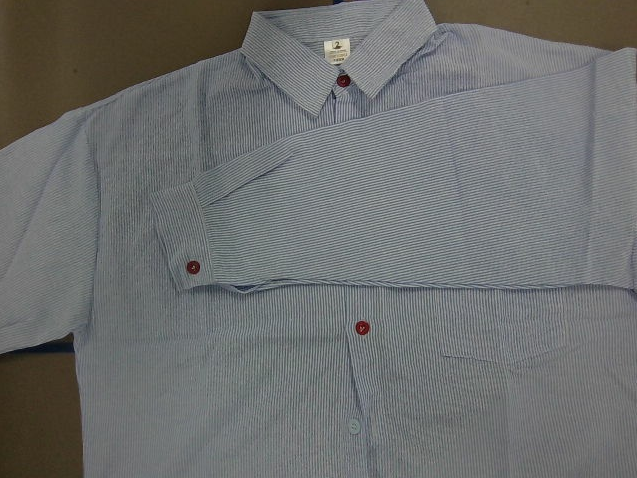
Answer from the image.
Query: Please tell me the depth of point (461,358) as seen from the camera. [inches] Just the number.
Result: 16.5
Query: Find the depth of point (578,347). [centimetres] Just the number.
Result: 41.4
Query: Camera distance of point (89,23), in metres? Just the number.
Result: 0.488
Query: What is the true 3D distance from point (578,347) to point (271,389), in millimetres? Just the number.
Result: 281
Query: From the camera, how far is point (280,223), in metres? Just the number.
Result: 0.447
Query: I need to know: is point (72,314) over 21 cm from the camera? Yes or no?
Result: yes
